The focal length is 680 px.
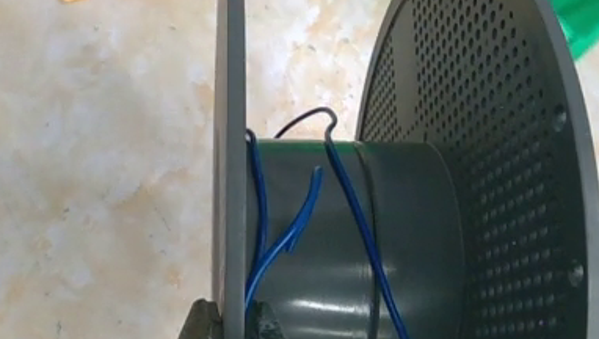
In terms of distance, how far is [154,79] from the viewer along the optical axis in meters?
0.41

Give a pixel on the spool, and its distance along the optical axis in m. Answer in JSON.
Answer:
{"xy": [488, 162], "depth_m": 0.164}

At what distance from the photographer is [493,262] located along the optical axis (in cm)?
15.9

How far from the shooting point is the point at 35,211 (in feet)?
1.18

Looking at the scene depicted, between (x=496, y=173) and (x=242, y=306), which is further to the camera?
(x=496, y=173)

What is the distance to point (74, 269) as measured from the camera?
364mm

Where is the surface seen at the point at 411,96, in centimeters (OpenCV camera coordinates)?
(3.3, -2.1, 20.8)

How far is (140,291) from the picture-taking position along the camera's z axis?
0.38 meters

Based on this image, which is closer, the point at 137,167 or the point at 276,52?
the point at 137,167

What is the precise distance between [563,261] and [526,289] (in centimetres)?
1.5

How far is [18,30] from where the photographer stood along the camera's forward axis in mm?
376

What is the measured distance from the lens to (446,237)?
0.17 m

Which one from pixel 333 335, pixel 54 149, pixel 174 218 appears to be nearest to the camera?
pixel 333 335

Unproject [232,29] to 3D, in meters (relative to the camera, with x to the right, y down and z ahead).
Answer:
(-0.013, -0.027, 0.132)

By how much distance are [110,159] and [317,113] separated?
145 mm

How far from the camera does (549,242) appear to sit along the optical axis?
0.450 feet

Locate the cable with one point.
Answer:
[286,242]

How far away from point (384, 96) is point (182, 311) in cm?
21.7

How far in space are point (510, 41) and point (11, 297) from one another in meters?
0.29
